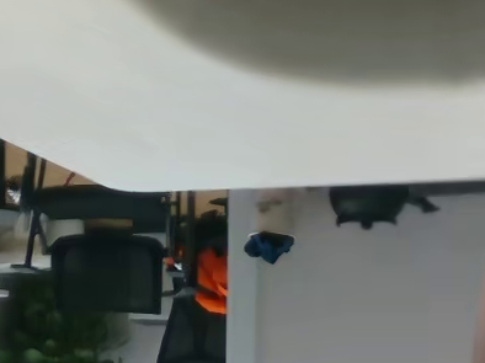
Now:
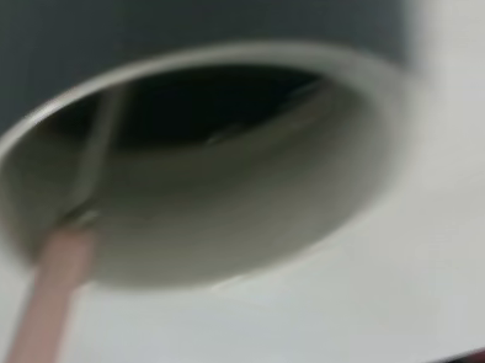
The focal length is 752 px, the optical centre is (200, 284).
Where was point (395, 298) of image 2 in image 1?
[413, 113]
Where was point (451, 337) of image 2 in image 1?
[439, 165]
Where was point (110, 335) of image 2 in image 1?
[86, 74]
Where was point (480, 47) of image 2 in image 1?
out of view
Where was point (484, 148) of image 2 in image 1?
out of view
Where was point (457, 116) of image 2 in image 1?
out of view
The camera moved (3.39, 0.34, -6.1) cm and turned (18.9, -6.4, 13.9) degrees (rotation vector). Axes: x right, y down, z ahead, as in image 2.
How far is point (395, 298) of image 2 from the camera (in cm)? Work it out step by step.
Match in image 1: (413, 113)
Lens distortion: small
Corrected for the turn = (413, 113) rotated by (-18.9, 6.4, -13.9) degrees = (480, 304)
Disparity in x = 480 − 395 = 85 px
Pixels from centre = 480 − 200 = 280 px
Depth = (focal length × move right − pixels from centre × move ahead) / disparity = (752 × 3.39 − 280 × (-6.1)) / 85 = (2549.28 − (-1708)) / 85 = 4257.28 / 85 = 50.1 cm
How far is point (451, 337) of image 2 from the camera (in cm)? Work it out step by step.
Match in image 1: (439, 165)
Lens distortion: small
Corrected for the turn = (439, 165) rotated by (-18.9, 6.4, -13.9) degrees = (525, 347)
Disparity in x = 525 − 451 = 74 px
Pixels from centre = 525 − 200 = 325 px
Depth = (focal length × move right − pixels from centre × move ahead) / disparity = (752 × 3.39 − 325 × (-6.1)) / 74 = (2549.28 − (-1982.5)) / 74 = 4531.78 / 74 = 61.2 cm
